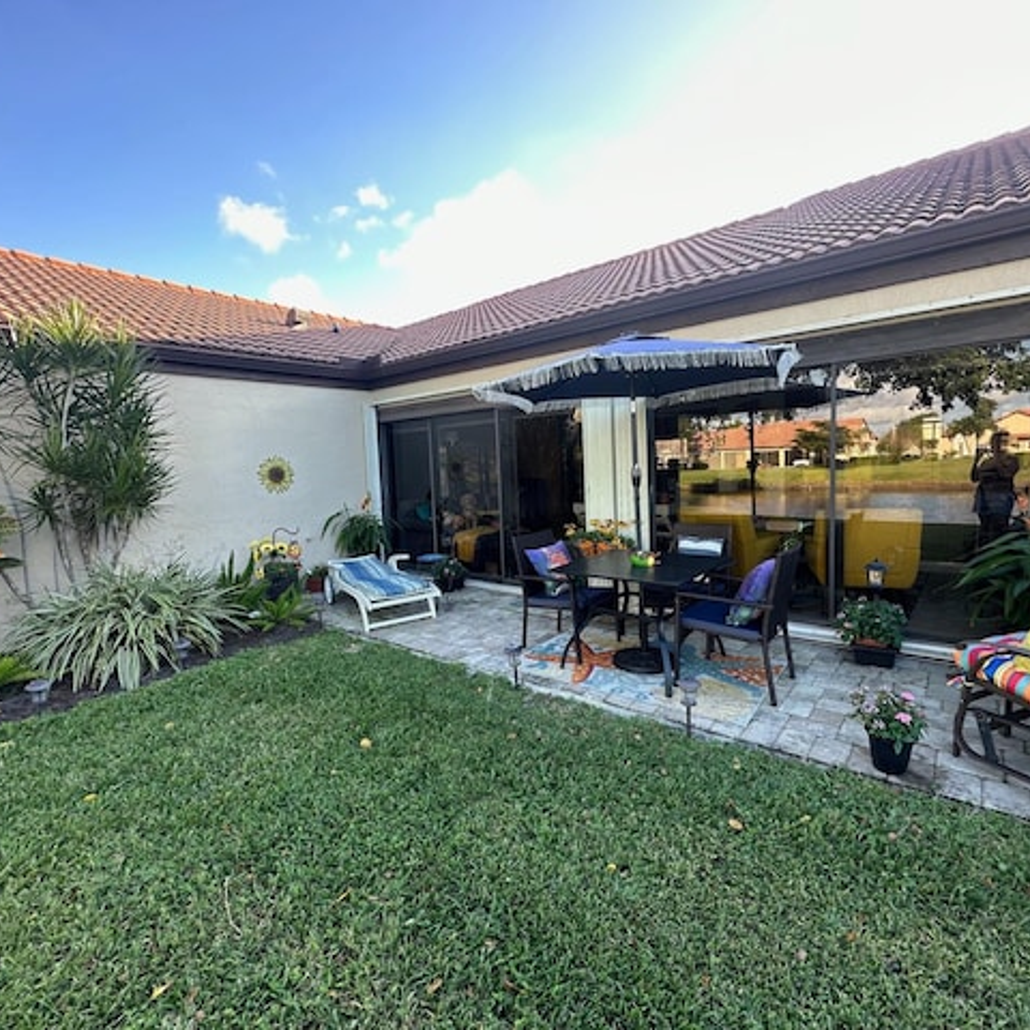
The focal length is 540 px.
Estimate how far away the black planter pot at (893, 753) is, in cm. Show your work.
Endpoints: (868, 746), (913, 746)
Real size ≈ 24.3 cm
Size in pixels = 913 − 868 = 45 px
Distance from the camera = focal length × real size ÷ size in pixels = 540 × 24.3 ÷ 45 = 291.6 cm
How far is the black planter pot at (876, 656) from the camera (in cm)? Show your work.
Endpoints: (848, 649), (897, 655)
Real size ≈ 41.0 cm
Size in pixels = √((897 − 848)² + (655 − 649)²) = 49 px
Distance from the camera = focal length × real size ÷ size in pixels = 540 × 41.0 ÷ 49 = 451.8 cm
